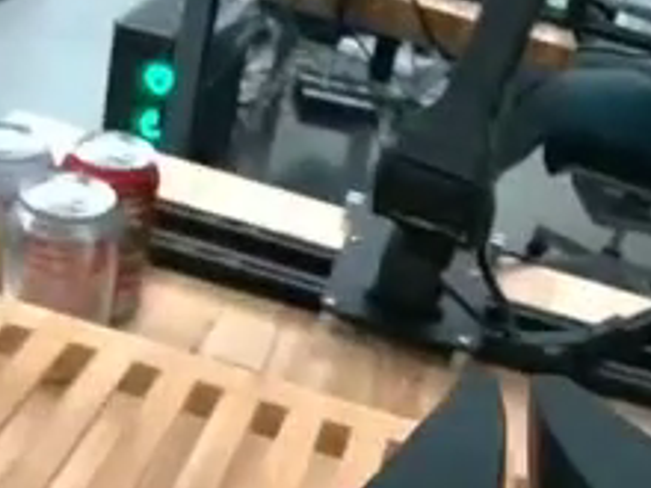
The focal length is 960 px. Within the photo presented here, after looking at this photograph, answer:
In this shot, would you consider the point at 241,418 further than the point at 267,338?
No

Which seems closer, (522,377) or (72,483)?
(72,483)

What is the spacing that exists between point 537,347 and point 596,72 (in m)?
1.341

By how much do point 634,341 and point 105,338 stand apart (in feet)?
1.543

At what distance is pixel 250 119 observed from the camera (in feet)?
8.867

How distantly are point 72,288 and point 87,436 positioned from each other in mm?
258

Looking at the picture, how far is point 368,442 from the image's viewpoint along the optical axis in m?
0.391

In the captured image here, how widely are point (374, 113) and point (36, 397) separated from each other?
234.2cm

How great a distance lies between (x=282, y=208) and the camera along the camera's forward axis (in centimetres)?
90.0

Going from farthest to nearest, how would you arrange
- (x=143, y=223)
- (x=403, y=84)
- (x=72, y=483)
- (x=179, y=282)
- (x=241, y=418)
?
(x=403, y=84) → (x=179, y=282) → (x=143, y=223) → (x=241, y=418) → (x=72, y=483)

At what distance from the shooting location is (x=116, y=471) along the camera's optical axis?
1.151ft

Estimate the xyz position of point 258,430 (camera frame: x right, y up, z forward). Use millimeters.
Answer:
(-26, -76, 393)

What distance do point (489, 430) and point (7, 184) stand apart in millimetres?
585

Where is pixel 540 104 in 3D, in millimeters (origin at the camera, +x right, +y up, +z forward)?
(456, 294, 1999)

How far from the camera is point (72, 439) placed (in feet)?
1.181

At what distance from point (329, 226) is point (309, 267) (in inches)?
3.66

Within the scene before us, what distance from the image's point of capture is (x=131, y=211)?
65.2 cm

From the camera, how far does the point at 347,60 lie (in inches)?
113.39

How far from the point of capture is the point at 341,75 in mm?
2775

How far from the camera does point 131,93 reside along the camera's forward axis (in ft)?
7.439

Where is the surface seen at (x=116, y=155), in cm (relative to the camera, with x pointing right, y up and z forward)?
(-13.7, 5.9, 66.1)

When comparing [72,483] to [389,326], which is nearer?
[72,483]

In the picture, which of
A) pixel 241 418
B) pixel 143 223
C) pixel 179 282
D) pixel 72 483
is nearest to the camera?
pixel 72 483
